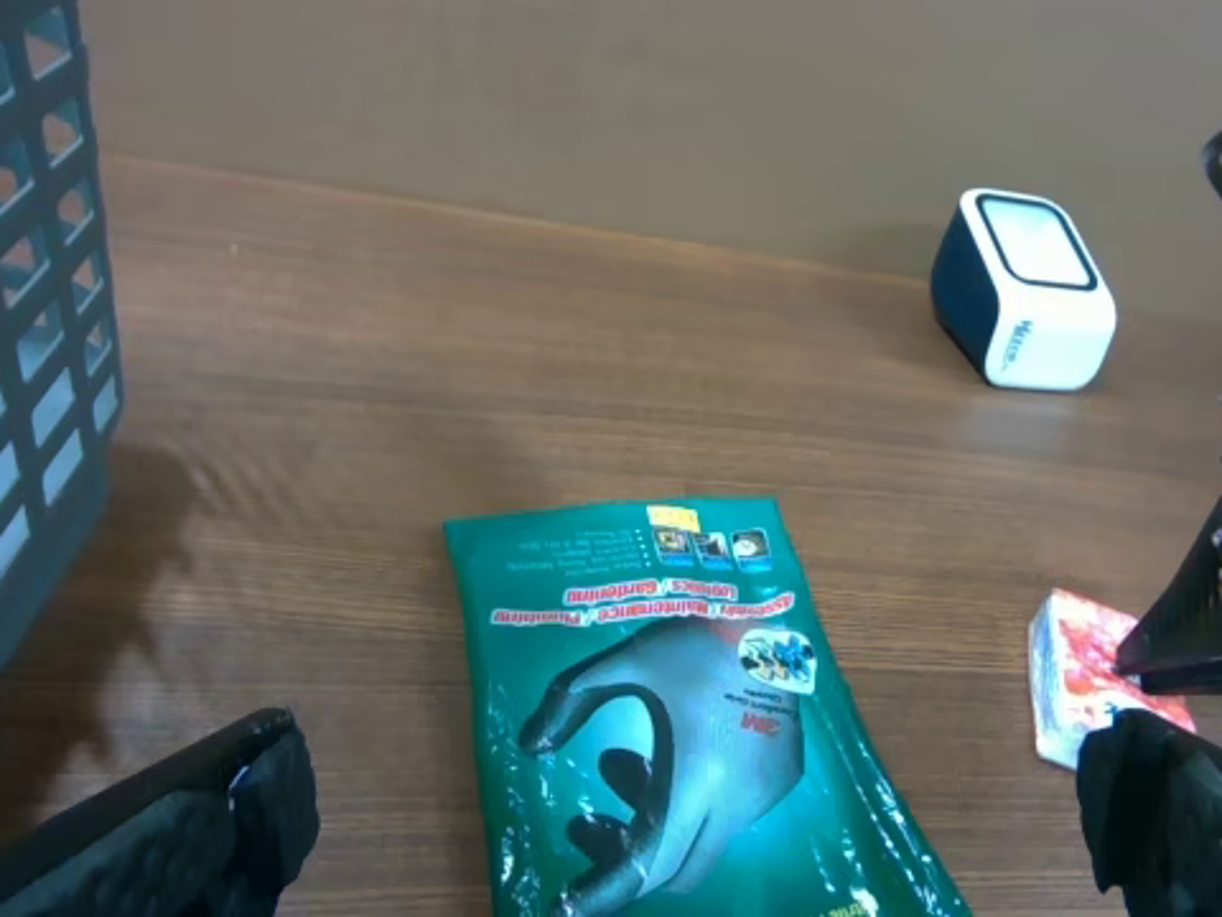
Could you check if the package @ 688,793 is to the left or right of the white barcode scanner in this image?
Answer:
Left
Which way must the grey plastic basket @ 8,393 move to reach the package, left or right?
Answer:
Right
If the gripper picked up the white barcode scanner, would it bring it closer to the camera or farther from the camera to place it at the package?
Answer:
Closer
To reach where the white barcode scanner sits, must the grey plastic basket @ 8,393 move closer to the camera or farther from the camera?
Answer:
Farther
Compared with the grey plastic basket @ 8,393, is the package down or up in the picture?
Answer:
Down
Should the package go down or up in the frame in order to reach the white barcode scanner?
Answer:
Up
